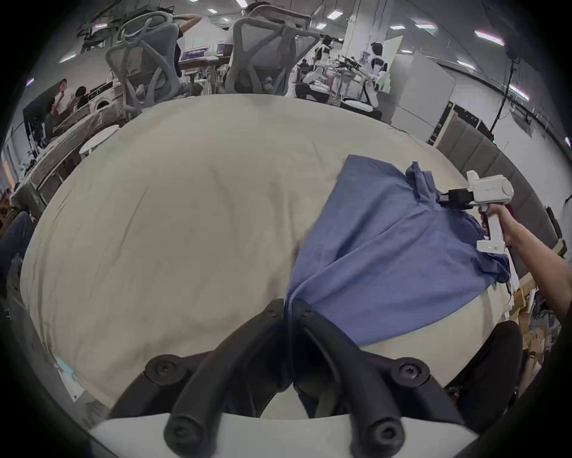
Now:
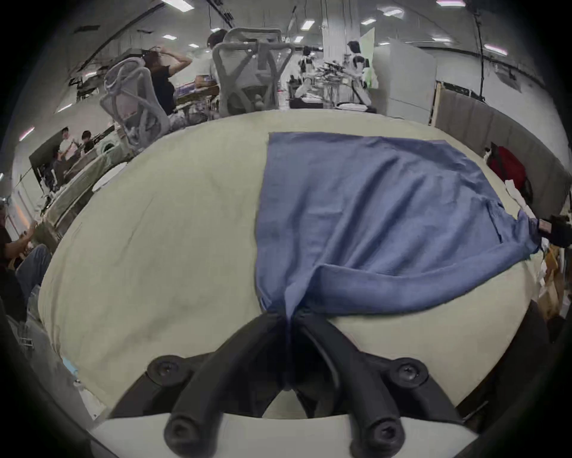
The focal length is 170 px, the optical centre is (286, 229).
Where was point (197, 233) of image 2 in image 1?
[207, 243]
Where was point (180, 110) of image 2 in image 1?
[187, 76]
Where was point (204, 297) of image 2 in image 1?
[220, 315]
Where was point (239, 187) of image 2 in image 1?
[249, 194]
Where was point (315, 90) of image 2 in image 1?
[324, 79]
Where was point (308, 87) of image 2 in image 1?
[318, 75]
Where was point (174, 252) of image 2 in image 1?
[182, 262]
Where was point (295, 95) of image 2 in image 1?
[303, 80]
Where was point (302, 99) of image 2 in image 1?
[309, 85]
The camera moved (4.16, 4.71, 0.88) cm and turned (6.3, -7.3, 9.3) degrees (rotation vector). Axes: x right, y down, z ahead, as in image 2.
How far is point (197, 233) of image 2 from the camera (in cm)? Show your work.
Same point in image 1: (207, 243)
Lens distortion: too large to triangulate
Estimated depth ≈ 18.6 cm
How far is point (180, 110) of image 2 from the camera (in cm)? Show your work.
Same point in image 1: (187, 76)
Lens distortion: too large to triangulate
Estimated depth ≈ 90.9 cm
